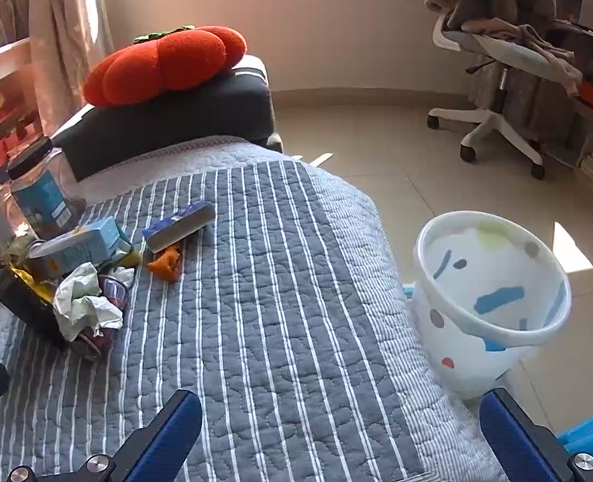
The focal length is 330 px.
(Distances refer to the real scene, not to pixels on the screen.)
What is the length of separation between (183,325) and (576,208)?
1.32 metres

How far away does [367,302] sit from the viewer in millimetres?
325

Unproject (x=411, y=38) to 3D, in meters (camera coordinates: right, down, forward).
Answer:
(0.538, -1.083, 1.428)

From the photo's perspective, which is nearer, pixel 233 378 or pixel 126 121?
pixel 233 378

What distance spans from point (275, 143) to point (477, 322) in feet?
1.96

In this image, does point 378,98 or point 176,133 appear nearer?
point 176,133

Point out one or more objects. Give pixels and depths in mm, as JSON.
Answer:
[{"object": "white spotted plastic bin", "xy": [492, 295], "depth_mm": 412}]

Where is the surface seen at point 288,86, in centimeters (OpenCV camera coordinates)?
(-6.0, -79.6, 158.3)

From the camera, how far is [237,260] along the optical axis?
385 millimetres

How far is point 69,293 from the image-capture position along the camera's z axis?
0.853ft

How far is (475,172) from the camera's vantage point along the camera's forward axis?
1074mm

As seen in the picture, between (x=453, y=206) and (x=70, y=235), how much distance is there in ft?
3.08

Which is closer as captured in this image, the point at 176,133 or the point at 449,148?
the point at 176,133

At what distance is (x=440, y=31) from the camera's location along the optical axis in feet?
3.62

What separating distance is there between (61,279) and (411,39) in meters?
1.77

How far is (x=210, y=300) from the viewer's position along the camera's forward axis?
345 mm

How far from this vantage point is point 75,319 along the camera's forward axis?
0.842 feet

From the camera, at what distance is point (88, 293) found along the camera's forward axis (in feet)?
0.94
